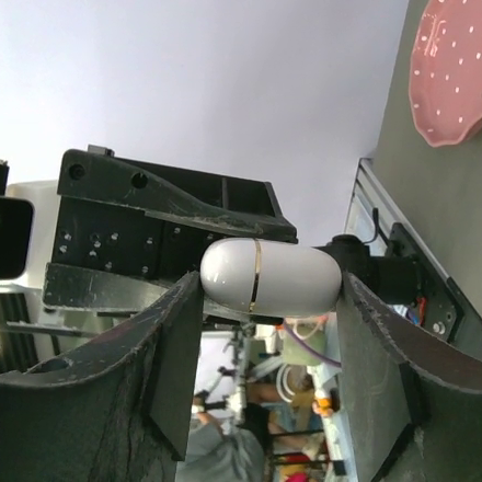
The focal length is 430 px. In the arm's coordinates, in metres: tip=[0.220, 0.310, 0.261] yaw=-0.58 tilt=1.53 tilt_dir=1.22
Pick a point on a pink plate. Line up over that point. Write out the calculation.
Pink plate: pixel (472, 32)
Going straight down, the gripper lands: right of the picture
Offset right in the picture ≈ -0.124 m
Offset up in the picture ≈ 0.329 m
Picture right, in the arm's axes = (cos(yaw), sin(yaw)) = (cos(-0.58), sin(-0.58)) = (0.836, -0.548)
Picture up, in the arm's axes = (-sin(yaw), cos(yaw)) = (0.548, 0.836)
Move = offset right × picture right + offset up × picture up = -0.124 × (0.836, -0.548) + 0.329 × (0.548, 0.836) = (0.077, 0.343) m
New position = tip + move = (0.220, 0.310) + (0.077, 0.343) = (0.297, 0.653) m
Length of the move = √(0.077² + 0.343²) = 0.352 m
Lined up before the move (within 0.02 m)? 0.352 ≥ 0.02, so no
